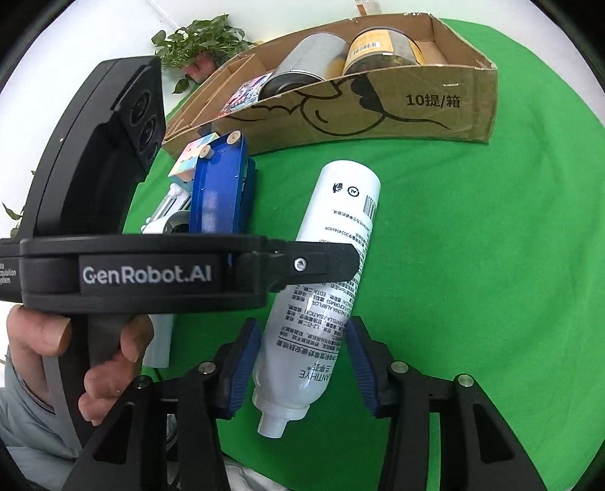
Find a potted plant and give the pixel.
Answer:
(197, 41)

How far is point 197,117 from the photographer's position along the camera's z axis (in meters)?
0.257

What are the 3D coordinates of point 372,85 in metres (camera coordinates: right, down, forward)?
(0.056, -0.142, 0.141)

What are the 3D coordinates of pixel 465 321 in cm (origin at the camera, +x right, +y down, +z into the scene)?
(9.9, 3.6, 11.3)

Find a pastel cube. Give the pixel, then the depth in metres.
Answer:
(188, 159), 0.220 metres

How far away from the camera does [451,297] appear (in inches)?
4.82

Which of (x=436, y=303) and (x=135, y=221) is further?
(x=135, y=221)

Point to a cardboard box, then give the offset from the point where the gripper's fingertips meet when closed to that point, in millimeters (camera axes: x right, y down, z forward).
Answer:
[378,110], offset (64, -168, 33)

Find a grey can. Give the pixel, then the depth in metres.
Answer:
(302, 71), 0.158 metres

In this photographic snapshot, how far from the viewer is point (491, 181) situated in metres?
0.133

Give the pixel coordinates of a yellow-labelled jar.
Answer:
[378,49]

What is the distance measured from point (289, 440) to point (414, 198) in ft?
0.654

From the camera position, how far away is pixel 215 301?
6.5cm

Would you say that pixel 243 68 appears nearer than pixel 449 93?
No

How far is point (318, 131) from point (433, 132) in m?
0.111

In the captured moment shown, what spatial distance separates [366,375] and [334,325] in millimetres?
38

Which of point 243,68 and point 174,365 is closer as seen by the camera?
point 174,365

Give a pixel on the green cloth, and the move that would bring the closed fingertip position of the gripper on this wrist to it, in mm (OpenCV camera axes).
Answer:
[472,264], offset (110, -35, -6)

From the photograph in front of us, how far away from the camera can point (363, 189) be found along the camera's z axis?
13.2 cm

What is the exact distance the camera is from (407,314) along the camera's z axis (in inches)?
5.14

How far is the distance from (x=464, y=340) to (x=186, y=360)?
230 millimetres

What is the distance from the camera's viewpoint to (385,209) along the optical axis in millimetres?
163

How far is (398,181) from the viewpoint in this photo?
0.549 feet
